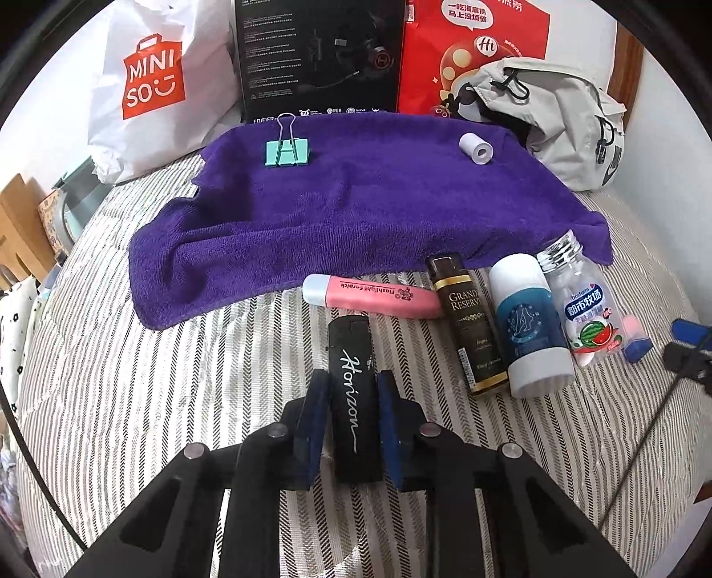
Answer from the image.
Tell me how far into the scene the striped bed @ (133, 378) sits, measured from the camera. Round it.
~12 centimetres
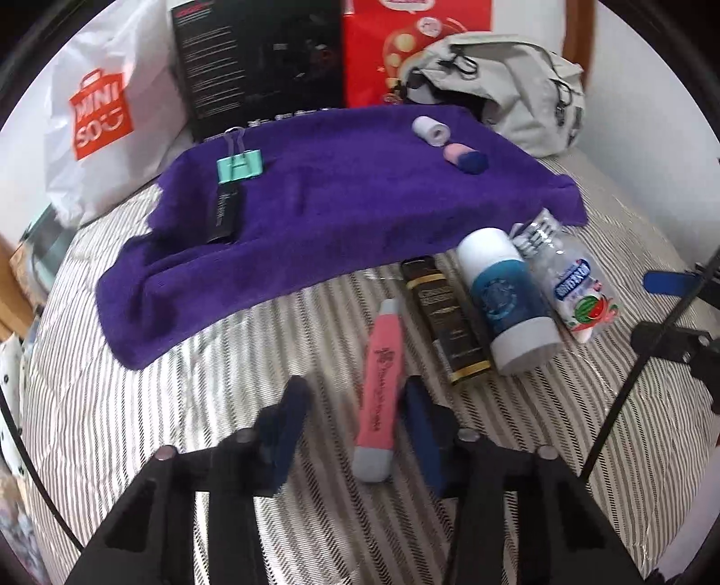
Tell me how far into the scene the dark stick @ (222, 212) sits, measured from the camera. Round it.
~18 centimetres
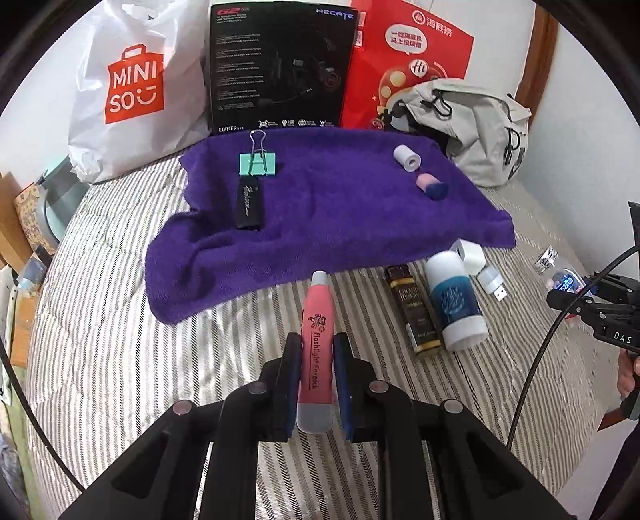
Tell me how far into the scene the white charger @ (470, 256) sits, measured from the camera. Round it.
~20 centimetres
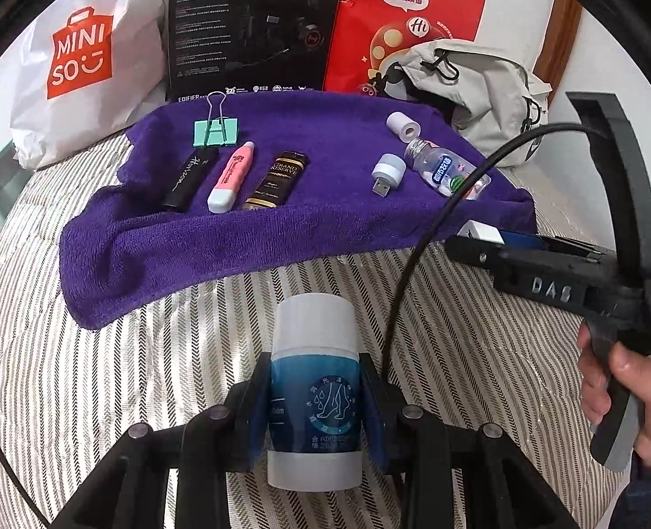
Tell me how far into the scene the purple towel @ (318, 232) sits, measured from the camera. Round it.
~15 centimetres
